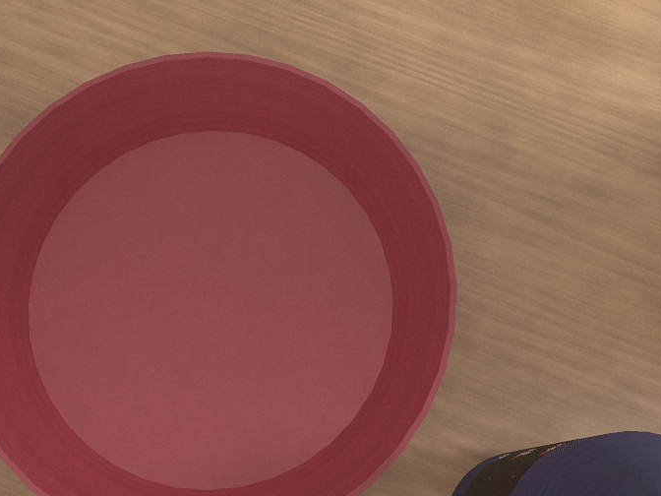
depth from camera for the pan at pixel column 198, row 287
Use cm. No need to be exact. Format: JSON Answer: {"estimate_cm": 53}
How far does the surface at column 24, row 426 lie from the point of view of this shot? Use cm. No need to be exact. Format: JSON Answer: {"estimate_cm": 49}
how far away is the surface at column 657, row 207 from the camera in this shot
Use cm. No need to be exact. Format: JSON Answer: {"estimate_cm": 55}
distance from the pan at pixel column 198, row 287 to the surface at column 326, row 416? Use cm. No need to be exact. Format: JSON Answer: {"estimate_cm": 9}
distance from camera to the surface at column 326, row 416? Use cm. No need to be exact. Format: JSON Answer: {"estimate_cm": 52}
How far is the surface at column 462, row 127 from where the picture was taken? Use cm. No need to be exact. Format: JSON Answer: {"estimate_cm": 56}
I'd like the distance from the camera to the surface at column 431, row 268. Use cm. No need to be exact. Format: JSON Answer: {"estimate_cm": 50}
